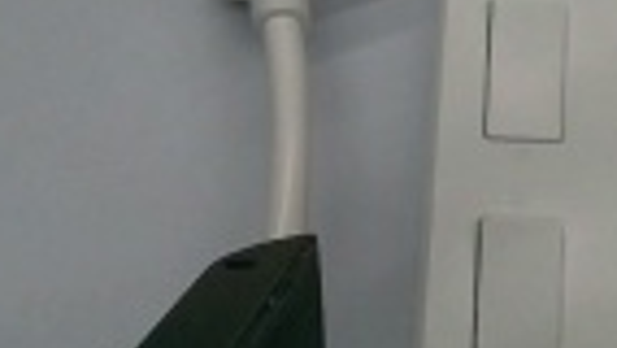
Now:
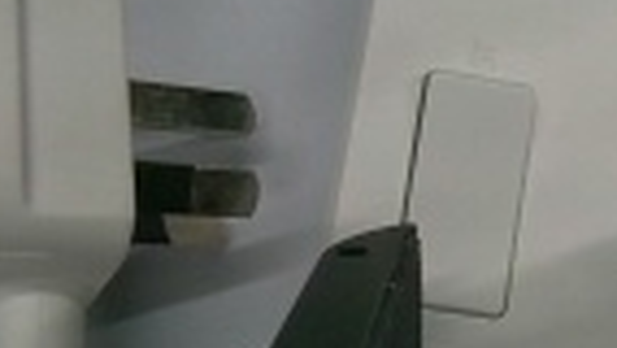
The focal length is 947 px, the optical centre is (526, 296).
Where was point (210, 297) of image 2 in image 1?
[372, 4]
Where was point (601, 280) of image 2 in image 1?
out of view
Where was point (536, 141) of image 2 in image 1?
out of view
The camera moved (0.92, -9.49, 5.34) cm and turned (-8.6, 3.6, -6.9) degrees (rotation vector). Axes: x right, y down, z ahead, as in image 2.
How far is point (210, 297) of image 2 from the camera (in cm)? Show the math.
Same point in image 1: (372, 4)
Lens distortion: small
Without the rotation = (372, 4) rotated by (8.6, -3.6, 6.9) degrees = (347, -187)
Shift in y = -187 - 297 = -484 px
Pixels from centre = -187 - 296 = -483 px
Depth = (focal length * move down - pixels from centre * move ahead) / shift = (947 * (-9.49) - (-483) * 5.34) / (-484) = (-8987.03 - (-2579.22)) / (-484) = -6407.81 / (-484) = 13.2 cm
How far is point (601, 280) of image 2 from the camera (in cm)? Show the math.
Same point in image 1: out of view, so can't triangulate
Depth ≈ 11.6 cm
